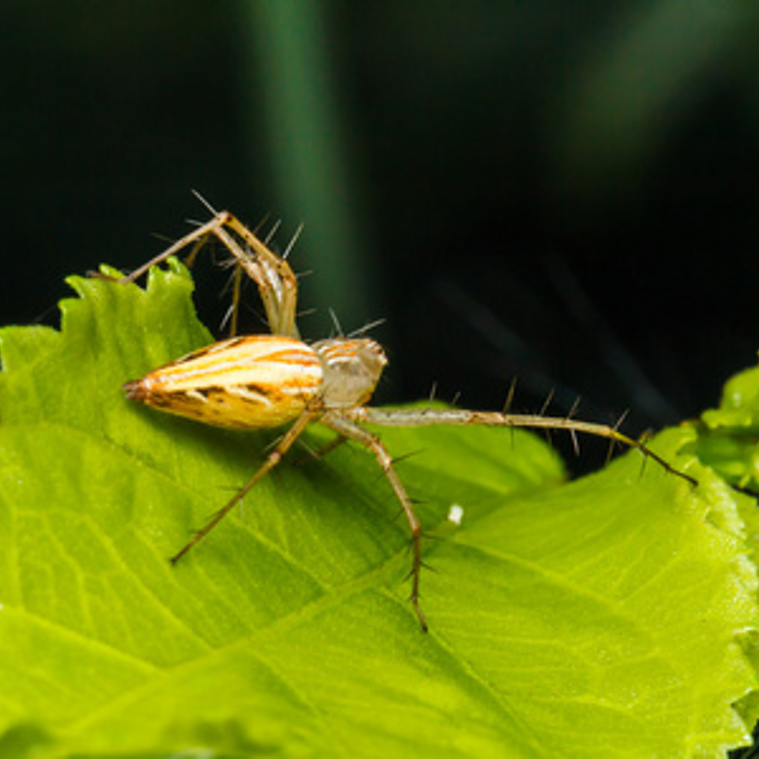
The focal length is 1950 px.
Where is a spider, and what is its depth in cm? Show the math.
Position in the image: (302, 383)
Endpoints: (120, 282), (691, 479)
Size in the image = sqrt((691 - 120)**2 + (479 - 282)**2) = 604 px
Real size ~ 2.1 cm
Depth = focal length * real size / size in the image = 1950 * 2.1 / 604 = 6.8 cm
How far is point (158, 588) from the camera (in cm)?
5.8
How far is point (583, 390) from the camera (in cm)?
9.5
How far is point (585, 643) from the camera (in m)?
0.063
